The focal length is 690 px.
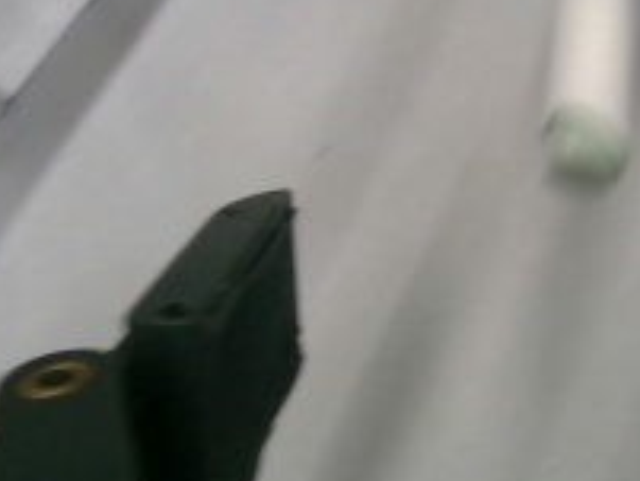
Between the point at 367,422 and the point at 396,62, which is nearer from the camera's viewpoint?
the point at 367,422

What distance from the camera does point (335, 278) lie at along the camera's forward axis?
0.168 metres

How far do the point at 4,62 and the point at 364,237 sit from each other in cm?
10.9

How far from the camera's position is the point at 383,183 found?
0.565ft

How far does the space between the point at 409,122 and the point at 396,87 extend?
0.011 m

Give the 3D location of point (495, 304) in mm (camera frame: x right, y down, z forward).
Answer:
(41, 15, 160)

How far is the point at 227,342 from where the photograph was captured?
76 mm

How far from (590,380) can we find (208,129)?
0.113 m

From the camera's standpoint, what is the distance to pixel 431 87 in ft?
0.579

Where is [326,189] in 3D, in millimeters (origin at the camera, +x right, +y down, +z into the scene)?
(2, -13, 174)

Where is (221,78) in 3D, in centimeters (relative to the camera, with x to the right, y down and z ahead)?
(-2.5, -4.3, 18.7)

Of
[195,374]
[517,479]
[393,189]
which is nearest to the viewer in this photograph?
[195,374]

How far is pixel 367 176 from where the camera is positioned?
0.173m

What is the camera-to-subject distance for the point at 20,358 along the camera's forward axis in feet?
0.577

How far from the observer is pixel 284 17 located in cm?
18.9

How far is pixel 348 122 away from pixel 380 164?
0.014 m

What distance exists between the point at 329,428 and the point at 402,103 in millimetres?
82

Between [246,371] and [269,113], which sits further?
[269,113]

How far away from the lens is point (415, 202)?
17.0cm

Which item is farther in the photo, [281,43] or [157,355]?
[281,43]

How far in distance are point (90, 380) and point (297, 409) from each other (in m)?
0.093

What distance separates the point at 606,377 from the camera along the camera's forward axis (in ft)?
0.497

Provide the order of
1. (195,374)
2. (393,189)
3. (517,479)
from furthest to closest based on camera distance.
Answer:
(393,189) → (517,479) → (195,374)
